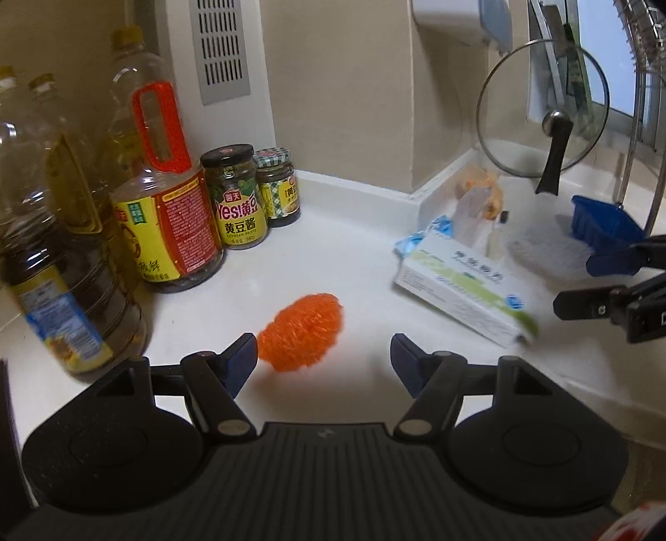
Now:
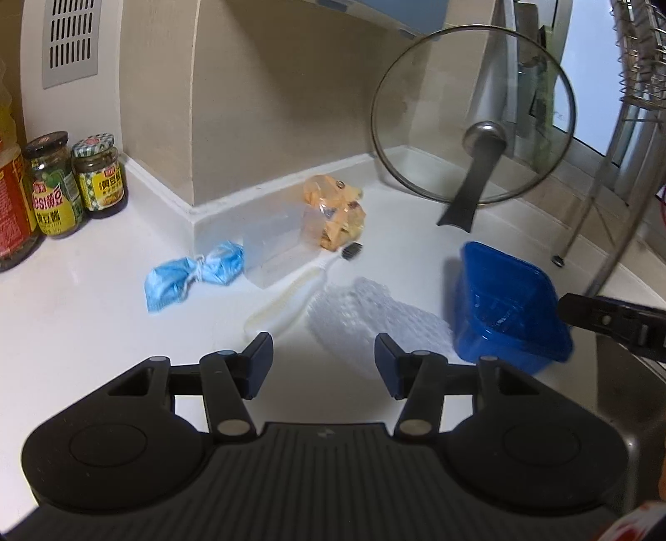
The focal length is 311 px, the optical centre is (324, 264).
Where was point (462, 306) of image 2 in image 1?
[589, 233]
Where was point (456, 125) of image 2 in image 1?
[522, 115]
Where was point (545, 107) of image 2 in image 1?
[583, 88]
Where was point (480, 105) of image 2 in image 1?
[531, 95]
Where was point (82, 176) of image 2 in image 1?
[267, 185]
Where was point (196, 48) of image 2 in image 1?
[412, 71]
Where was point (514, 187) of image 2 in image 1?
[575, 155]
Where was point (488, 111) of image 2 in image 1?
[538, 98]
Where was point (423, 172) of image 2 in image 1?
[508, 156]
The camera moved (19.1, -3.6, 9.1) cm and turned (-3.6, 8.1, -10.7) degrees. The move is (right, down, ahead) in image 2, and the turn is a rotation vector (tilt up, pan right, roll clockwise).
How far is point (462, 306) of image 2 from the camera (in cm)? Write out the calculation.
Same point in image 1: (589, 233)
Lens distortion: too large to triangulate
Estimated depth ~ 25.9 cm
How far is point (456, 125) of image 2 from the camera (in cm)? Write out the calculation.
Same point in image 1: (522, 115)
Lens distortion: too large to triangulate
Estimated depth ~ 51.2 cm
